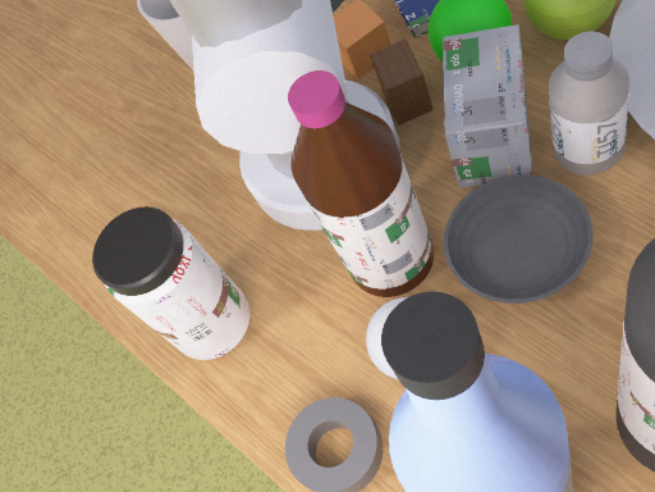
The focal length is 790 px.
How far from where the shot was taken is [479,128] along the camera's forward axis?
0.55m

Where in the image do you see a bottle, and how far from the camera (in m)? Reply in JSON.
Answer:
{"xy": [358, 188], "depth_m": 0.471}

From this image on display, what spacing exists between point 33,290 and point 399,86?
132.6cm

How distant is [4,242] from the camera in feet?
5.98

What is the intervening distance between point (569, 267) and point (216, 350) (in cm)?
26.2

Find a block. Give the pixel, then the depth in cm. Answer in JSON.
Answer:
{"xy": [360, 37], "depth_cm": 66.9}

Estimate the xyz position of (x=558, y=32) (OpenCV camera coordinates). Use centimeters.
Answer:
(18.1, -16.7, 62.8)

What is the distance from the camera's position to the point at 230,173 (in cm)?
69.2

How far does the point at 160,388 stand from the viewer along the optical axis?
4.997 feet

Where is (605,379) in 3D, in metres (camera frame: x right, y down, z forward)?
(0.182, 0.088, 0.517)

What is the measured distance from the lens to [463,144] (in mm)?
568

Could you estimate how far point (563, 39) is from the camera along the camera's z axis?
2.100 feet

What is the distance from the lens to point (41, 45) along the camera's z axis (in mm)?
850

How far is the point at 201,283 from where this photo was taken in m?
0.54
